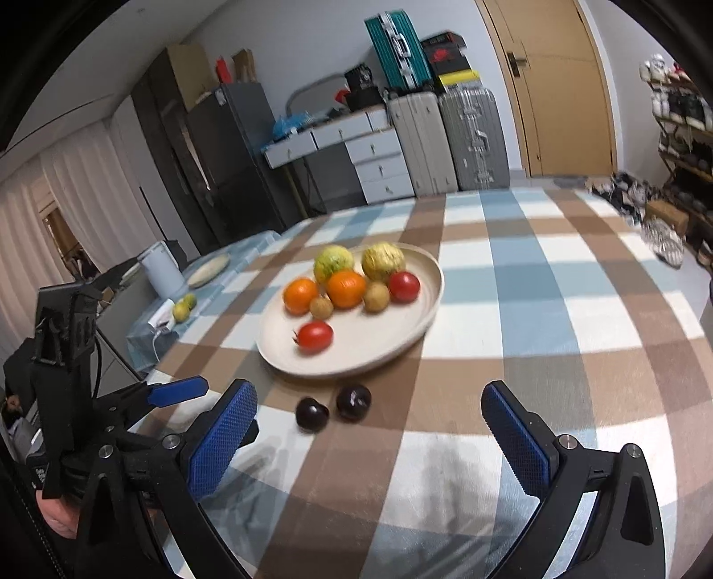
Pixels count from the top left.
1. I need to know: is point <187, 148> over 1 m from the camera?
yep
2. From this vantage point, how far off is point <485, 491> in meters?
0.12
3. Please report the distance between the lens and point <527, 144>. Use meters.
1.87
4. Depth reading at point <301, 92> in meters?
1.89
5. How far is point <313, 205> from me, looking through this camera in meters?
2.69
6. Looking at this photo, is point <314, 180> farther from the camera than point <526, 477>?
yep
